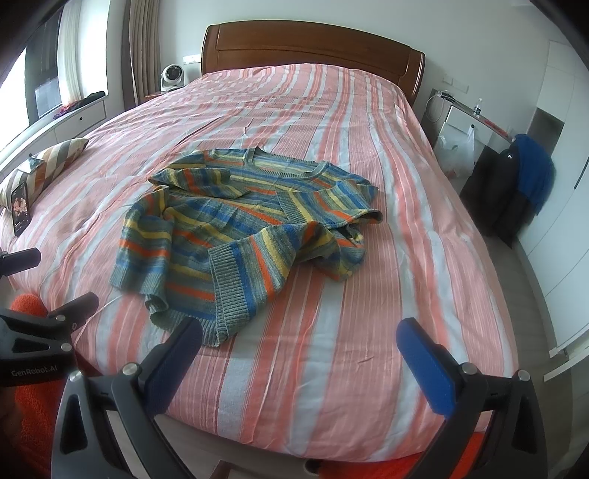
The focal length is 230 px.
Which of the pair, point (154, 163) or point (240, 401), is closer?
point (240, 401)

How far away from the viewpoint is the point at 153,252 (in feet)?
0.844

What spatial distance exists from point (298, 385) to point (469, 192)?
2.023 m

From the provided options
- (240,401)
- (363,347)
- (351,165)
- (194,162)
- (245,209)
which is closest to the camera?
(240,401)

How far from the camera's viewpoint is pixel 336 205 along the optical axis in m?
0.402

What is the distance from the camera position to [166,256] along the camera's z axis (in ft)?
0.829

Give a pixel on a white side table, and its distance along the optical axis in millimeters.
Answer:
[459,120], 1133 millimeters

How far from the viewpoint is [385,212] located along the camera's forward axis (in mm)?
407

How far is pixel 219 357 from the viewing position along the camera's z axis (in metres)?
0.210

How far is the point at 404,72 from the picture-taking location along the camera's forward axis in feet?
4.245

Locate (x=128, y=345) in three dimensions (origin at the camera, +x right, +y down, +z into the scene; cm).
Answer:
(-20.4, 12.5, 20.3)

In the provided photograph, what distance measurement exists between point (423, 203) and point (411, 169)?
0.490 ft

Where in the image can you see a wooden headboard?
(310, 46)

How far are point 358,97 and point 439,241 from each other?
125.4cm

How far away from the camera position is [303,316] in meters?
0.249

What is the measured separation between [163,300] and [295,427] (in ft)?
0.656

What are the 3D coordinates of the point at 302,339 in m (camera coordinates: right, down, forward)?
(0.008, 0.108, 0.232)

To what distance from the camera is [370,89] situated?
1229mm

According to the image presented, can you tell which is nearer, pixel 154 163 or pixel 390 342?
pixel 390 342
